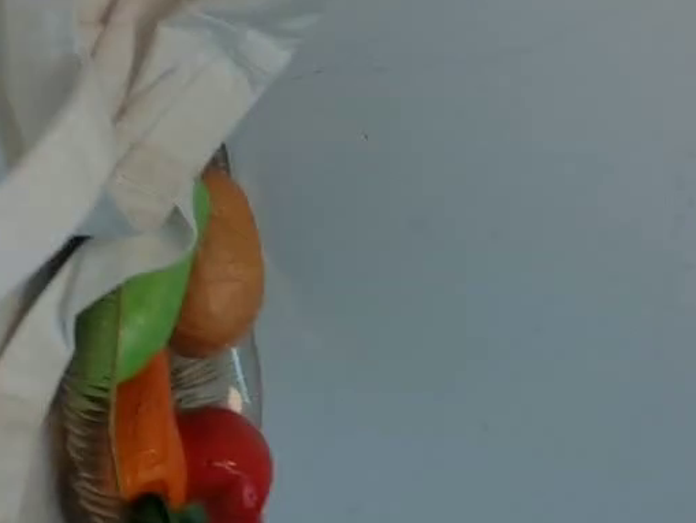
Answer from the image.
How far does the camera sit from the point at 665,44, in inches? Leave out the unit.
22.5

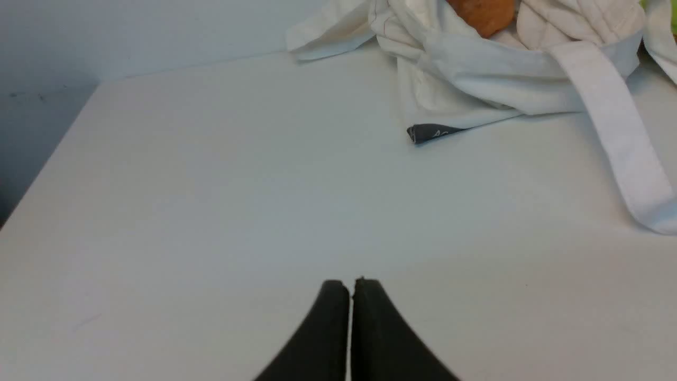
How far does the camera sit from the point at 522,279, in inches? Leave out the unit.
10.8

